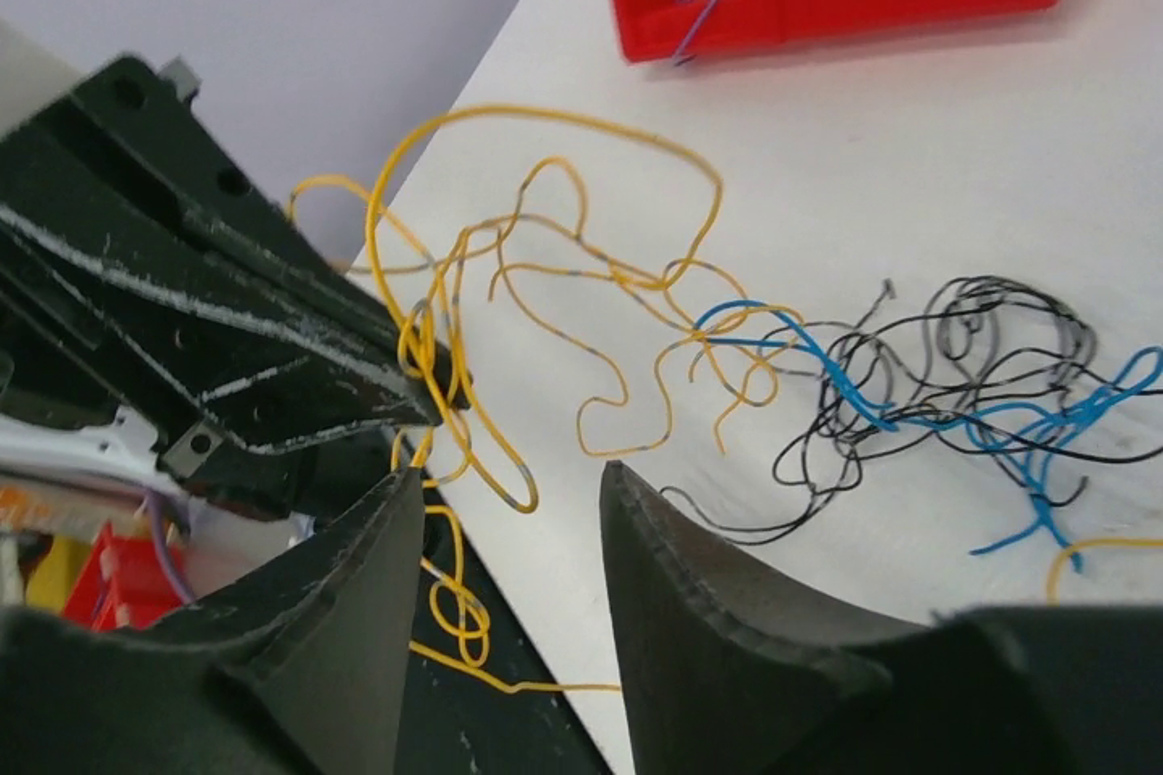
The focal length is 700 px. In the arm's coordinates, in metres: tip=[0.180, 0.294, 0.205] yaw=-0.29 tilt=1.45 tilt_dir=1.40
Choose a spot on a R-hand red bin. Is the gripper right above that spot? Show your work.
R-hand red bin: pixel (766, 31)
Going straight down, the gripper lands at: (859, 614)
Error right in the image ~ 0.037 m (measured parallel to the ground, though from here the point appears left of the landing spot)
Error up in the image ~ 0.286 m
Image right, in the arm's axes = (cos(yaw), sin(yaw)) = (cos(-0.29), sin(-0.29)) = (0.958, -0.286)
Image up, in the arm's axes = (-sin(yaw), cos(yaw)) = (0.286, 0.958)
Move = error right * image right + error up * image up = 0.037 * (0.958, -0.286) + 0.286 * (0.286, 0.958) = (0.117, 0.263) m
New position = tip + move = (0.180, 0.294) + (0.117, 0.263) = (0.297, 0.557) m
Length of the move = sqrt(0.117**2 + 0.263**2) = 0.288 m
Lined up (within 0.02 m)? 0.288 >= 0.02, so no
